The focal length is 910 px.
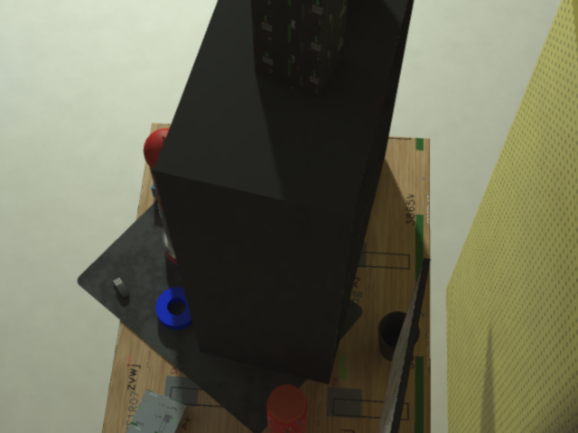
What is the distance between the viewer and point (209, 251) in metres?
1.132

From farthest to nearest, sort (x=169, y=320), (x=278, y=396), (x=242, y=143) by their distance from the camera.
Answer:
(x=169, y=320) → (x=278, y=396) → (x=242, y=143)

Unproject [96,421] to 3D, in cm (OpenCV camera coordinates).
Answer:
(-46.5, 49.5, 219.4)

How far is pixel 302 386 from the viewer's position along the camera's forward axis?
1489 millimetres

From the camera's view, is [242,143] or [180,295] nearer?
[242,143]

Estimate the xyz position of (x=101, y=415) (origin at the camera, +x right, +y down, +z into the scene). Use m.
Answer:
(-0.453, 0.481, 2.201)

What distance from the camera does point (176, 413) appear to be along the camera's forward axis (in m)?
1.439

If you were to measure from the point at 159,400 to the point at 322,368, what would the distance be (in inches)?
10.46

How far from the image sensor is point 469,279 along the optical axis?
2020mm

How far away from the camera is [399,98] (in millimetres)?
2624

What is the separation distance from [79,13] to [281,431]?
1802 mm

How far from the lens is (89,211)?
2.456 meters

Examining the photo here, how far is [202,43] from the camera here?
1.057m

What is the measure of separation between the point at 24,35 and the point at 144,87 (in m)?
0.418

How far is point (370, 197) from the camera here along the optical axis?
5.374ft

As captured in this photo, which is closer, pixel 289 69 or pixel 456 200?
pixel 289 69

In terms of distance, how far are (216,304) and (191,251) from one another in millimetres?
169
